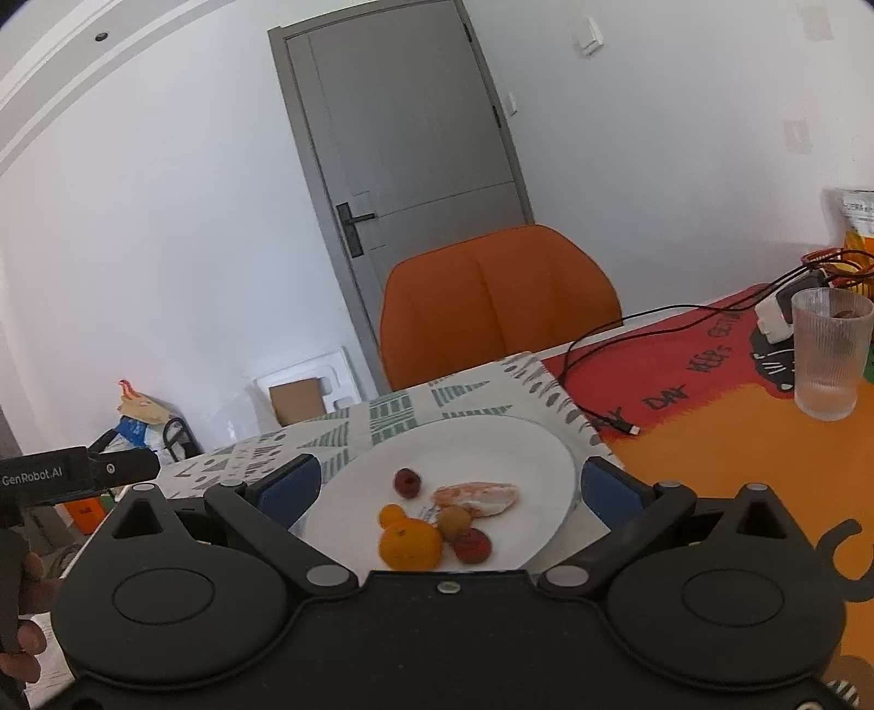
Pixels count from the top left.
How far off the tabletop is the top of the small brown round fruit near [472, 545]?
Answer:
~0.028m
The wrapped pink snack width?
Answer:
~0.026m
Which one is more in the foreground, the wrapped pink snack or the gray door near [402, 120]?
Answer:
the wrapped pink snack
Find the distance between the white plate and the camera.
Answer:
~0.294m
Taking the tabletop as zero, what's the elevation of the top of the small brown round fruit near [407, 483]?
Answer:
~0.029m
